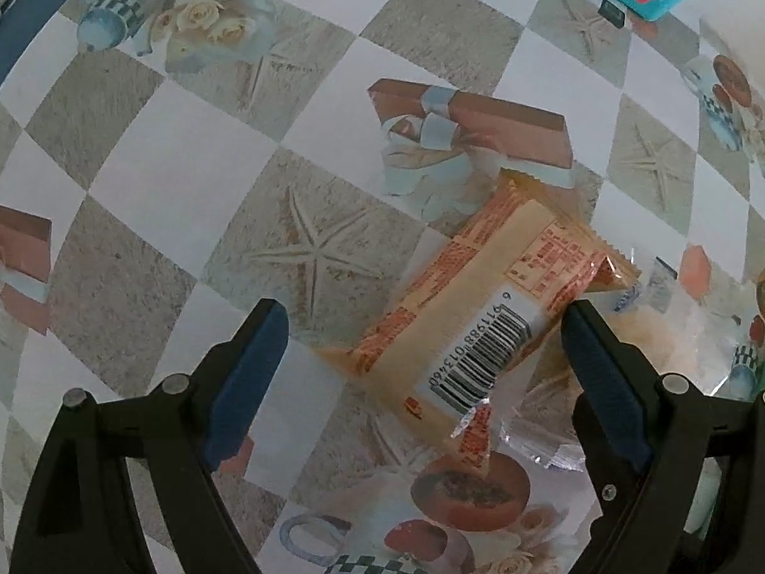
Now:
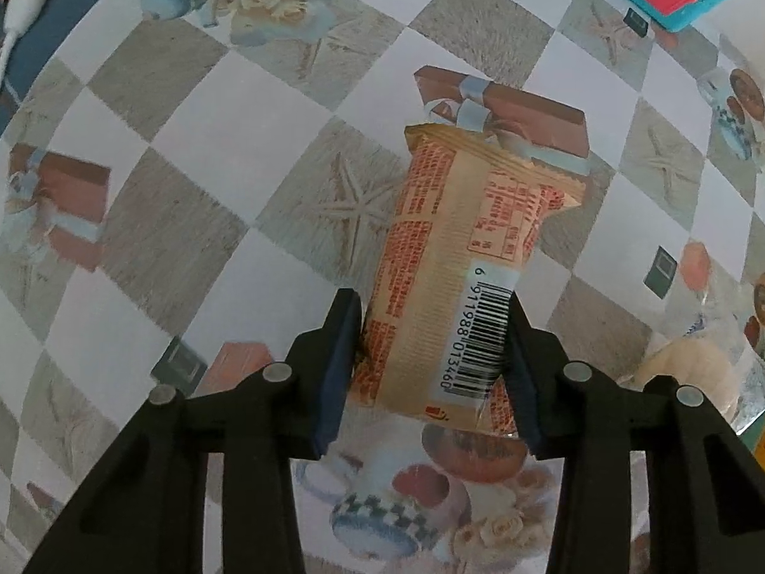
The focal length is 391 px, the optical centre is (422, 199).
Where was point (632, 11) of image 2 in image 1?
[606, 2]
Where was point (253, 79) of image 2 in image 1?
[190, 110]
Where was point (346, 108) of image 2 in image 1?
[293, 135]
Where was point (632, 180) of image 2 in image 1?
[621, 188]
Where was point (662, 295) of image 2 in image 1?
[663, 309]
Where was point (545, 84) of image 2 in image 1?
[517, 88]
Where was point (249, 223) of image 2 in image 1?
[196, 276]
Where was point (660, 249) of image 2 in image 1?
[657, 260]
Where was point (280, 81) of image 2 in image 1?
[219, 110]
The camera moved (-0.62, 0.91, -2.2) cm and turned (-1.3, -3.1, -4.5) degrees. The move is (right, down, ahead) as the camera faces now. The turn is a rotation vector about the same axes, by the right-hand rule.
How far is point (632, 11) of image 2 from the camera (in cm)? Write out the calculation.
In image 1: (606, 2)
Lens distortion: too large to triangulate
Depth ≈ 23.2 cm
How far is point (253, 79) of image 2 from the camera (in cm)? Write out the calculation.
In image 1: (190, 110)
Lens distortion: too large to triangulate
Depth ≈ 16.6 cm
